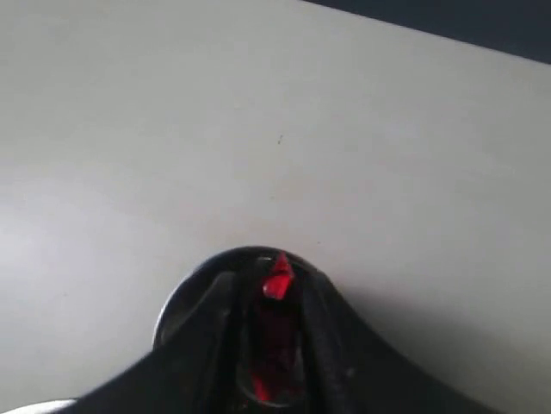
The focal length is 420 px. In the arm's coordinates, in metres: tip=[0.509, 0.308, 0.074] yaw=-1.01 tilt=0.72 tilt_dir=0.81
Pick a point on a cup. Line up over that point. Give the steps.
Cup: at (182, 297)
Where the gripper would land: (272, 301)
Offset right in the image ≈ -0.033 m
Offset up in the image ≈ 0.003 m
Image right, in the arm's axes = (cos(yaw), sin(yaw)) = (cos(-1.01), sin(-1.01)) = (0.532, -0.847)
Image up, in the arm's axes = (-sin(yaw), cos(yaw)) = (0.847, 0.532)
Move = offset right × image right + offset up × image up = -0.033 × (0.532, -0.847) + 0.003 × (0.847, 0.532) = (-0.015, 0.030) m
New position = tip + move = (0.509, 0.308) + (-0.015, 0.030) = (0.494, 0.338) m
Distance to move = √((-0.015)² + 0.030²) = 0.034 m
Already lined up (within 0.02 m)? 0.034 ≥ 0.02, so no
